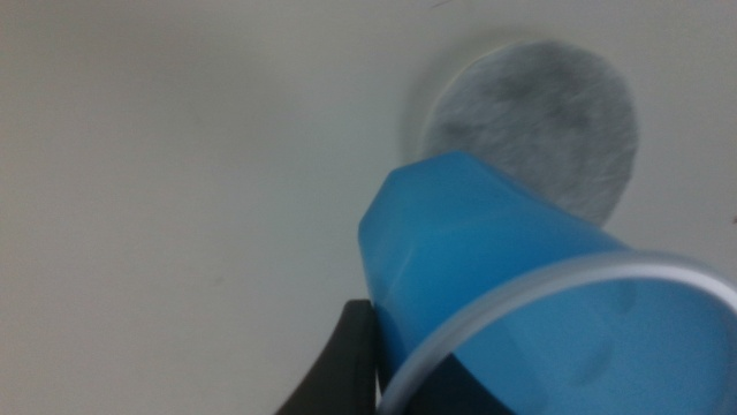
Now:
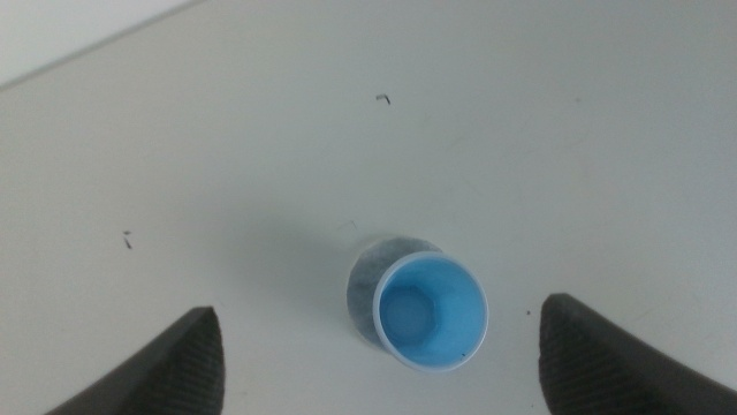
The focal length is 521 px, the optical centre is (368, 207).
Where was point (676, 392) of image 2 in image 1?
on the gripper
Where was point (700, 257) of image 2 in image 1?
out of view
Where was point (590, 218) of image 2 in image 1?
out of view
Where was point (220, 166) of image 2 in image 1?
out of view
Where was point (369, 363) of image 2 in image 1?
hidden
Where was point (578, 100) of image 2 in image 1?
out of view
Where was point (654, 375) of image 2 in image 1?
on the gripper
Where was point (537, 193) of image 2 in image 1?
out of view
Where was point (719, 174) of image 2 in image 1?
out of view
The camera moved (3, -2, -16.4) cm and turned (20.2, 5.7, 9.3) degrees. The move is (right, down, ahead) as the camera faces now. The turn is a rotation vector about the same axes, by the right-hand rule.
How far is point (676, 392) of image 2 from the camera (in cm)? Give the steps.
In image 1: it moves with the camera, so can't triangulate
Estimated depth ≈ 7.7 cm
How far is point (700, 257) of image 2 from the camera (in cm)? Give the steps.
In image 1: out of view, so can't triangulate
Estimated depth ≈ 44.8 cm
